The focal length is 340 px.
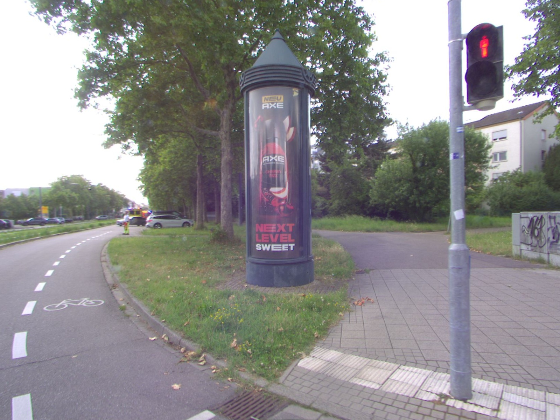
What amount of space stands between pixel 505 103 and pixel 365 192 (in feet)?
106

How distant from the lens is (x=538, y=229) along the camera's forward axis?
9.62 m

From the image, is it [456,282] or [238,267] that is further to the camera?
[238,267]

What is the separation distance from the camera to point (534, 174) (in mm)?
38901

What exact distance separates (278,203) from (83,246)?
13426 mm

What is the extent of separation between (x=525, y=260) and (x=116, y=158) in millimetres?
20310

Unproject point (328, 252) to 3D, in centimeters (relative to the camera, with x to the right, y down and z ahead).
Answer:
(179, 149, 1248)

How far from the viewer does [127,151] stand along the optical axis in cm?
2069

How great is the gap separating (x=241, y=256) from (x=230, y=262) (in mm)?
1833

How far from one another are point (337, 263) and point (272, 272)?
382cm

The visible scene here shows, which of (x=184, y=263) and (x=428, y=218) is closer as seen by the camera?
(x=184, y=263)

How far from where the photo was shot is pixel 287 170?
708 cm

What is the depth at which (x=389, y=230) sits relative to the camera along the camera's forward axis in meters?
23.6

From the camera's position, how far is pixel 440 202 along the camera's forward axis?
29.8 meters

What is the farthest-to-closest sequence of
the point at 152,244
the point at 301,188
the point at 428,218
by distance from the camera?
the point at 428,218 → the point at 152,244 → the point at 301,188

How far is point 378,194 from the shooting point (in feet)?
97.0

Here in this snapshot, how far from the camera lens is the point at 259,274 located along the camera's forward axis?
7139 mm

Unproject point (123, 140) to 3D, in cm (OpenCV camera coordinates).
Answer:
(-767, -327, 1714)

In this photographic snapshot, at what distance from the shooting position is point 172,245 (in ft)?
44.9

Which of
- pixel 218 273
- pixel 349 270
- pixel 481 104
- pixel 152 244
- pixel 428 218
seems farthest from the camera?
pixel 428 218

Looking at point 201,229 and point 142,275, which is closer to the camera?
point 142,275

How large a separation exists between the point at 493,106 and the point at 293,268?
16.3 feet

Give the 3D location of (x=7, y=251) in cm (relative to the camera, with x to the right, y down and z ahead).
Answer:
(-1108, 164, 1428)
